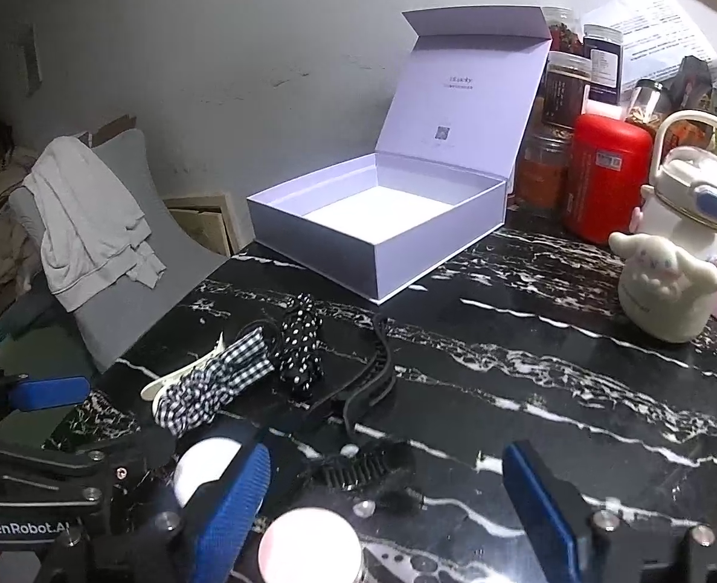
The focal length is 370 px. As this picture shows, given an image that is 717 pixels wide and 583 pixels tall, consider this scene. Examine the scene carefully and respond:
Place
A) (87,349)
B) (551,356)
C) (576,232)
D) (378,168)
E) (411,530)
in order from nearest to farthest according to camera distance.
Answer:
1. (411,530)
2. (551,356)
3. (576,232)
4. (378,168)
5. (87,349)

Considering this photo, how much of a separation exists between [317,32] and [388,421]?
2.457 ft

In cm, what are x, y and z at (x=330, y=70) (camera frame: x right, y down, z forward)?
(-6.4, -45.9, 66.9)

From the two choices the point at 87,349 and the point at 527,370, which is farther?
the point at 87,349

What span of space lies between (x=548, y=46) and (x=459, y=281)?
355 millimetres

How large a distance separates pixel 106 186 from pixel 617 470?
112.0 centimetres

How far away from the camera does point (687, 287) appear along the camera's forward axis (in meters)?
0.196

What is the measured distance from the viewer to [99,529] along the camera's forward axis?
80mm

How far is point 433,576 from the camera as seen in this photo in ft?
0.463

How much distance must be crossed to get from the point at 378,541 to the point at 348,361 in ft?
0.455

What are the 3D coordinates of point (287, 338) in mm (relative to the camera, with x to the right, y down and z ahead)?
(-53, 34, 270)

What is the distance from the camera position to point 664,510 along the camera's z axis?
136 millimetres

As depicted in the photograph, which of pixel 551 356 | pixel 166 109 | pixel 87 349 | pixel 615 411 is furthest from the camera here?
pixel 166 109

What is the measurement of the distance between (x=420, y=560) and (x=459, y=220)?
0.311m

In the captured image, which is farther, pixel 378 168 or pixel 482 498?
pixel 378 168

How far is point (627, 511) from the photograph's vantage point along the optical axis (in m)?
0.144

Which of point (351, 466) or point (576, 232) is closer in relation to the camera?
point (351, 466)

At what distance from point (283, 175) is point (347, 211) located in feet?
1.455

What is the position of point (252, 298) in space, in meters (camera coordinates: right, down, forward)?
(-0.105, 0.005, 0.361)

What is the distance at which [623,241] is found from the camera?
242 mm

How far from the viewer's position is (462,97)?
45.1 centimetres

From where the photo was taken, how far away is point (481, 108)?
1.416ft

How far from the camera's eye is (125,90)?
3.081ft
